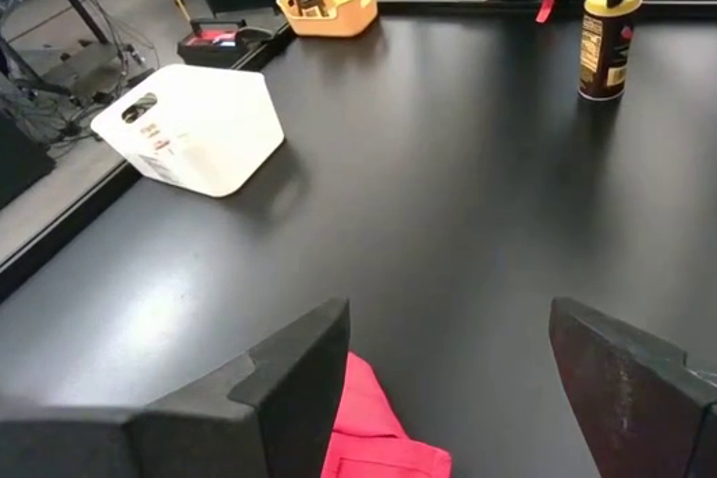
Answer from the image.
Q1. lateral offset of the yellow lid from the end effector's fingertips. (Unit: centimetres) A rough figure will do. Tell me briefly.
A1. Probably 19 centimeters right.

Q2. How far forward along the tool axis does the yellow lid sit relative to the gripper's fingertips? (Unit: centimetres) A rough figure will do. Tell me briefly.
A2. That'd be 35 centimeters.

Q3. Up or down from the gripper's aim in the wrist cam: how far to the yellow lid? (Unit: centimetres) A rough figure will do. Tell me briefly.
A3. Shift 12 centimeters up to line up.

